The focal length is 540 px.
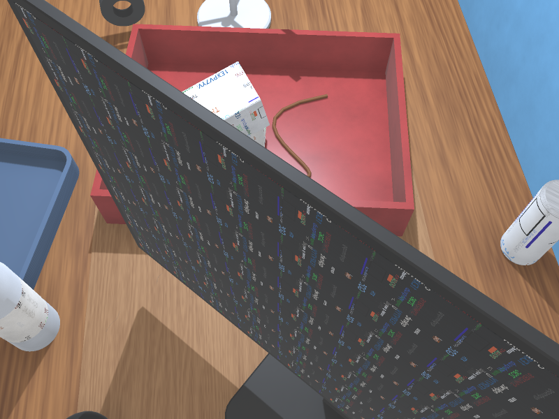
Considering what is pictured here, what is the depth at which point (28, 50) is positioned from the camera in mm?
896

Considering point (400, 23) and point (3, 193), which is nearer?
point (3, 193)

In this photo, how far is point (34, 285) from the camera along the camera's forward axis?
0.695 m

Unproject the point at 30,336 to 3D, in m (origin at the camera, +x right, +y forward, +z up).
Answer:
(-0.284, 0.620, -0.145)

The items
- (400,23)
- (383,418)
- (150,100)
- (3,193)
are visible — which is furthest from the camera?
(400,23)

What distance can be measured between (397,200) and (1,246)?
1.736 feet

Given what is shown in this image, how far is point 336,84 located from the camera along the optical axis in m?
0.855

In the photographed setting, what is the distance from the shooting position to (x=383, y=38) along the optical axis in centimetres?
80.7

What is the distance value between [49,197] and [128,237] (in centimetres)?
13.2

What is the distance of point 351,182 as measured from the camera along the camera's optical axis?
30.23 inches

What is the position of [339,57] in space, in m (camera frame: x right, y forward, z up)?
(0.093, 0.846, 0.236)

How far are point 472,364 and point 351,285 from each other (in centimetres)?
7.0

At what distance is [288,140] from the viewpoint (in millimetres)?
803

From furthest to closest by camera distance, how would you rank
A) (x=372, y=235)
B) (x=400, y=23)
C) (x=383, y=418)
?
(x=400, y=23), (x=383, y=418), (x=372, y=235)

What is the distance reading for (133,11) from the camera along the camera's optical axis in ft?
2.840

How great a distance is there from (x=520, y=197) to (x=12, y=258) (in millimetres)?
694

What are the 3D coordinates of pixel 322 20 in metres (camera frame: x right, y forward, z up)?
(0.074, 0.931, 0.324)

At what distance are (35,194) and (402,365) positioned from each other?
23.97 inches

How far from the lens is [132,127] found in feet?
1.121

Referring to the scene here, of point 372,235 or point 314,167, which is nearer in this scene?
point 372,235

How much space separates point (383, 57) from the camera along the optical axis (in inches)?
33.11

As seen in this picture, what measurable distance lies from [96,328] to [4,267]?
154 mm

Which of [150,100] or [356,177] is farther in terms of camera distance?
[356,177]
